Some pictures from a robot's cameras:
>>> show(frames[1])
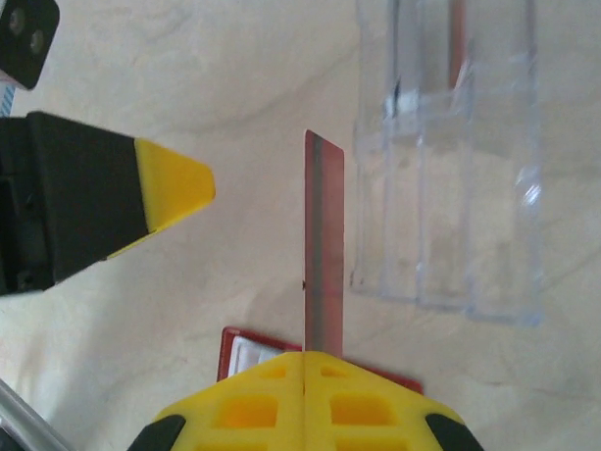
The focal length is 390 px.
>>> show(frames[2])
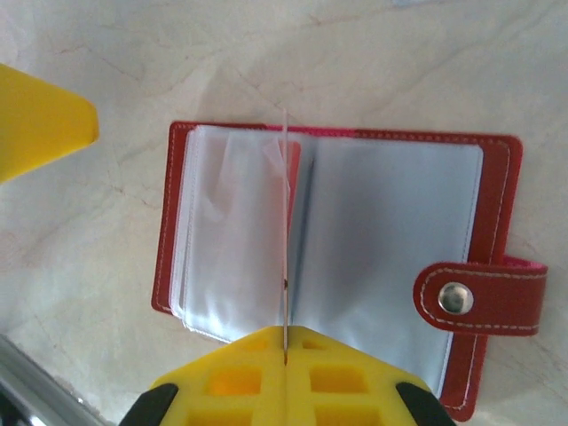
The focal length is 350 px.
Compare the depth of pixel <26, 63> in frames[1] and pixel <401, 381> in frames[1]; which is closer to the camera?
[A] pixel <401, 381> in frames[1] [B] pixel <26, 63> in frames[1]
[B]

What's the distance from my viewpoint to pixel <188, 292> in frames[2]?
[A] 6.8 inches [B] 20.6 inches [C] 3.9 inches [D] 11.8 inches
[A]

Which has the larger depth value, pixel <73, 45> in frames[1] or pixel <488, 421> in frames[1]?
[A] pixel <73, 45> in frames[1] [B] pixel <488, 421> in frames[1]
[A]

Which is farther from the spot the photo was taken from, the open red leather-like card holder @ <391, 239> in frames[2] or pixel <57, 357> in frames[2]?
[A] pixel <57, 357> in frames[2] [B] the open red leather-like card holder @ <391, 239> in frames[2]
[A]

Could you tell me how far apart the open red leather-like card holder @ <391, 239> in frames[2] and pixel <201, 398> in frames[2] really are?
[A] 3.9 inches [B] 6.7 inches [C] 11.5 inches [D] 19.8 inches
[A]

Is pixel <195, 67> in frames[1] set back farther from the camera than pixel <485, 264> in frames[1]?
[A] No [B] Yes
[B]

